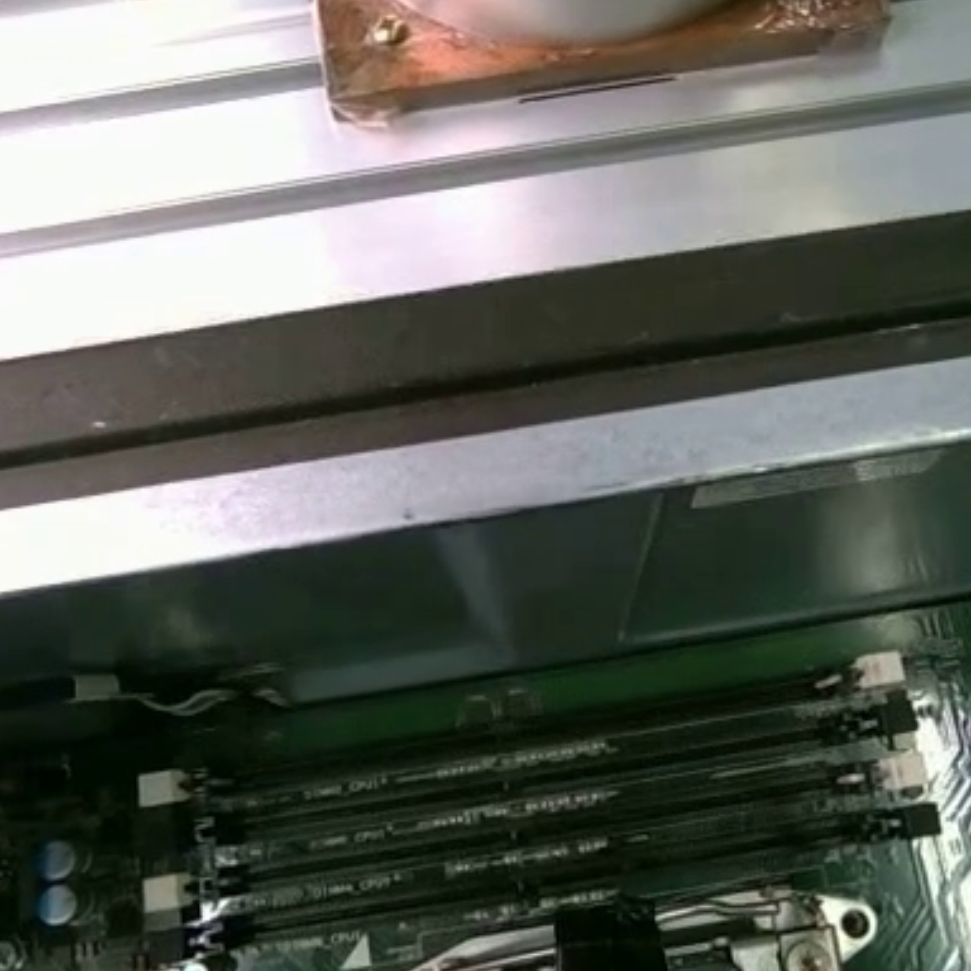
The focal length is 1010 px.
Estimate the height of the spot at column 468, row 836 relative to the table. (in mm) It's 25 mm up.
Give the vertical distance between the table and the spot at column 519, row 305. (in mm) Its height is 173 mm.
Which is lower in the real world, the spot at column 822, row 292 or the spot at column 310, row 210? It's the spot at column 310, row 210.
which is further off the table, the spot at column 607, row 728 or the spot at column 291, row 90 The spot at column 607, row 728 is higher.
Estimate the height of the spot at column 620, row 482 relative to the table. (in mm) It's 171 mm up.
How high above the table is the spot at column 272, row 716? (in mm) Its height is 28 mm.
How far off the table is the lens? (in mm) It's 244 mm up.
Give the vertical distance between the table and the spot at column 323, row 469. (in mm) It's 172 mm up.
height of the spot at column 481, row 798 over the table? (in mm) Its height is 25 mm.
